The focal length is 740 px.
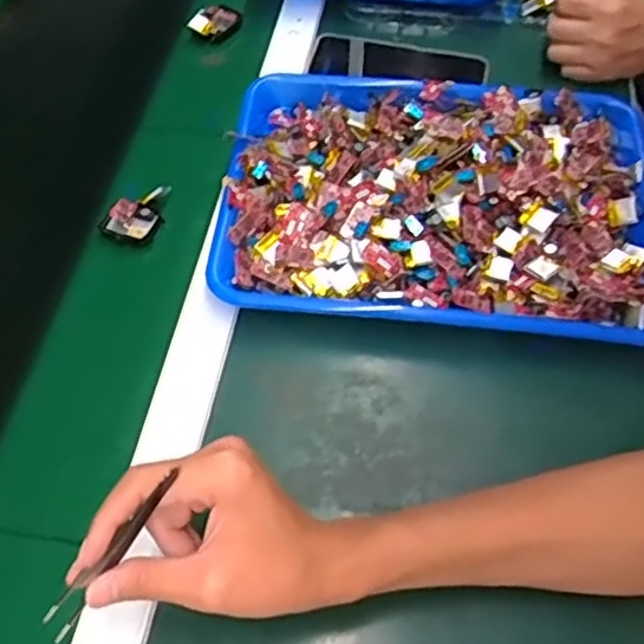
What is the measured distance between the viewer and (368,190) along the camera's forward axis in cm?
55.7

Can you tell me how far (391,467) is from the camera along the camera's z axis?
47.7 cm

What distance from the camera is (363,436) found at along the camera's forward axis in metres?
0.489

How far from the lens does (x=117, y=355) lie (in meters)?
0.523

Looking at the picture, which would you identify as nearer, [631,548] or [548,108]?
[631,548]

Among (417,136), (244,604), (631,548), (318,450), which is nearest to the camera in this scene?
(244,604)

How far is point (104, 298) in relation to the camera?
1.794ft

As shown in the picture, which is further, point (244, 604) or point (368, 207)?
point (368, 207)

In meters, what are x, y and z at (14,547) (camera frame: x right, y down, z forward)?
(-0.191, 0.141, 0.450)

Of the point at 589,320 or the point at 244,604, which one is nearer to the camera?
the point at 244,604

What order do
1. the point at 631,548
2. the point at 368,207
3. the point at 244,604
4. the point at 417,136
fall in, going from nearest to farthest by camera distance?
1. the point at 244,604
2. the point at 631,548
3. the point at 368,207
4. the point at 417,136

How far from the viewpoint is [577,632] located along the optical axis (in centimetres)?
42.2

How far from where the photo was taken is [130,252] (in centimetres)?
57.5

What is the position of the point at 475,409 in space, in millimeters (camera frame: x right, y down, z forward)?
(102, 58, 502)

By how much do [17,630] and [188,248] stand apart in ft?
0.968

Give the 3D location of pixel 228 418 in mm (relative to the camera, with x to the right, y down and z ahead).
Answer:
(-62, 64, 486)

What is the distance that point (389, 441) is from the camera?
489 millimetres

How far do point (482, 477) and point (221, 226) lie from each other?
0.253 meters

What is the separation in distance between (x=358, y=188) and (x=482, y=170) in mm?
95

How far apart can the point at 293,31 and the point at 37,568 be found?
55.6cm

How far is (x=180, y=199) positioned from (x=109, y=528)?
1.055ft

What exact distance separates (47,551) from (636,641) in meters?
0.344

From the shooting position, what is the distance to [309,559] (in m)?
0.375
